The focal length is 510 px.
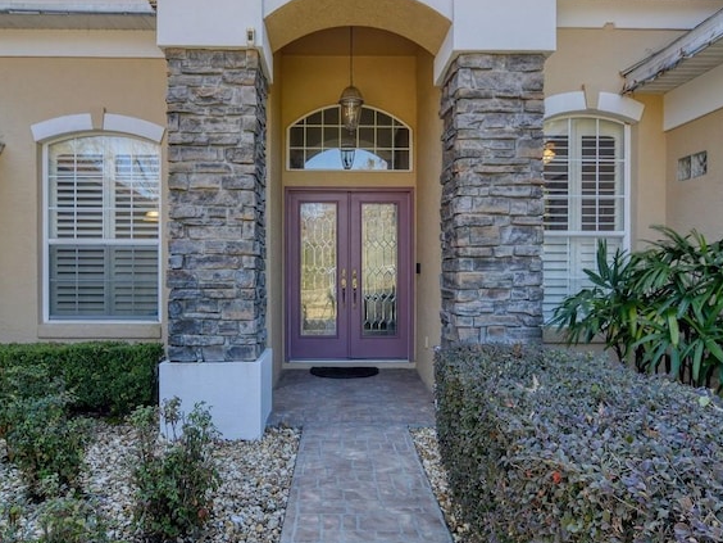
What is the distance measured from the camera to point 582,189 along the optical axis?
5.55 m

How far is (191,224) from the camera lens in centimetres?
421

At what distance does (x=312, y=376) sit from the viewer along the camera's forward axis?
651 cm

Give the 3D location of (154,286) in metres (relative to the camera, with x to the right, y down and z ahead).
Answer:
(-2.39, 0.18, 5.77)

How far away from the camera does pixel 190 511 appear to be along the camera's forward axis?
8.98ft

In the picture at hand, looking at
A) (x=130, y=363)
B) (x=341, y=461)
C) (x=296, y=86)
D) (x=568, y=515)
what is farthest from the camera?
(x=296, y=86)

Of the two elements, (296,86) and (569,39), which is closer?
(569,39)

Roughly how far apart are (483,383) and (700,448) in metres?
1.11

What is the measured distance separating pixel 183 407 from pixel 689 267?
4278mm

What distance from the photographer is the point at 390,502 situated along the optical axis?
3320 millimetres

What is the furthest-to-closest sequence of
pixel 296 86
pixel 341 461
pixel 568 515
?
pixel 296 86, pixel 341 461, pixel 568 515

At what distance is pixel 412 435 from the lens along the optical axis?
14.7 ft

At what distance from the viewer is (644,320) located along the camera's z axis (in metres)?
4.05

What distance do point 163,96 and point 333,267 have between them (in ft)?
9.95

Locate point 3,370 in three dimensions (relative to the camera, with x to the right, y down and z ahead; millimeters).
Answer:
(-3417, 940, 4742)

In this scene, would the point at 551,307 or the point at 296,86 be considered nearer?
the point at 551,307

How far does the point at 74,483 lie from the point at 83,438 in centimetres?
29

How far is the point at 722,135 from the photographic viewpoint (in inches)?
188

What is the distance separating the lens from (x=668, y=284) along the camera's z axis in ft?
14.0

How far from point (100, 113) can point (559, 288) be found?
17.7 feet

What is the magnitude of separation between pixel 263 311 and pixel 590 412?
3.29 metres

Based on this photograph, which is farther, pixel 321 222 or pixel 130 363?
pixel 321 222

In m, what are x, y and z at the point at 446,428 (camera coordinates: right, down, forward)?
(0.56, 1.03, 3.37)
